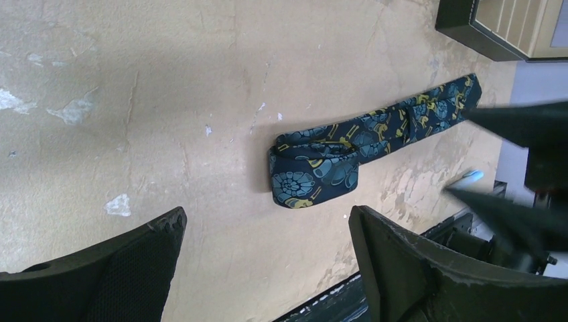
less depth (the spot at <345, 56> vs the spot at <289, 189>) = spot at <289, 189>
the spot at <171, 302>/the spot at <441, 135> farther from lens = spot at <441, 135>
which farther the spot at <78, 36> or the spot at <178, 27> = spot at <178, 27>
sensor-to-spot at <243, 239> distance (mm) = 276
